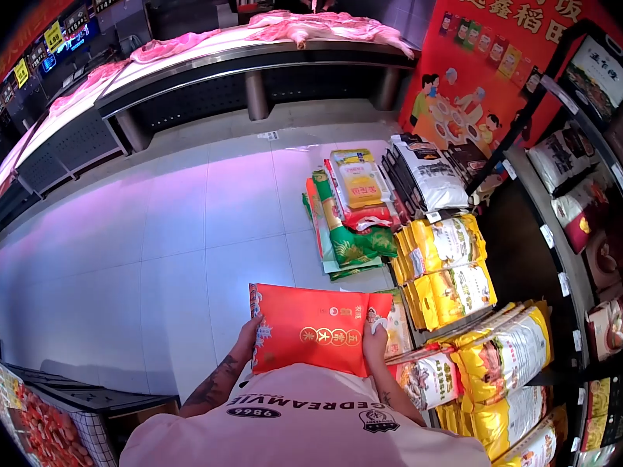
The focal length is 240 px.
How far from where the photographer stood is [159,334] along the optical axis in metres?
1.253

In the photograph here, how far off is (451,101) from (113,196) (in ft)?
9.458

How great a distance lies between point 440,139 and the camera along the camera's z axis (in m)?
1.678

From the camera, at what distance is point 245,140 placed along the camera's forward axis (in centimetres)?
202.3

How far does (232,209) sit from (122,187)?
1127mm

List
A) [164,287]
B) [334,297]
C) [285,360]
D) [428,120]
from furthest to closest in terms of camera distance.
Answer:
[428,120] → [164,287] → [334,297] → [285,360]

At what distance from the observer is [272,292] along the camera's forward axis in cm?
60.3

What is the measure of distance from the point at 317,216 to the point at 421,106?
142.5 centimetres

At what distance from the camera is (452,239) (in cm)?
109.0

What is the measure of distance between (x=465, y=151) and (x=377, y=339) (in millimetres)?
1403

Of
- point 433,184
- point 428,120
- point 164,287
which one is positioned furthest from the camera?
point 428,120

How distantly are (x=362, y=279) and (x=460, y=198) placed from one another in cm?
82.3

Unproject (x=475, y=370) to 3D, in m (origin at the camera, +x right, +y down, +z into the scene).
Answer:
(0.703, 0.593, 0.721)

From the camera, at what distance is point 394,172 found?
1292 millimetres

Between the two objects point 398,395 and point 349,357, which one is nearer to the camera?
point 398,395

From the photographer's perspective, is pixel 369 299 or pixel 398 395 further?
pixel 369 299

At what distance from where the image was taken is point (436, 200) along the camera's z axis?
3.318 ft

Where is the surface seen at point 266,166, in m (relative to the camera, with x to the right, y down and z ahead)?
(-0.373, -0.545, 1.889)

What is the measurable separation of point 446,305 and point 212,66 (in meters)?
2.255

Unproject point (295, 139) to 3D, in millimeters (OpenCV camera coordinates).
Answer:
(-147, -847, 2045)

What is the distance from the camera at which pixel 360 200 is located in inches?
46.55

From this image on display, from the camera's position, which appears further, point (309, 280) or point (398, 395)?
point (309, 280)

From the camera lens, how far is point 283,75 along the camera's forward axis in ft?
5.945
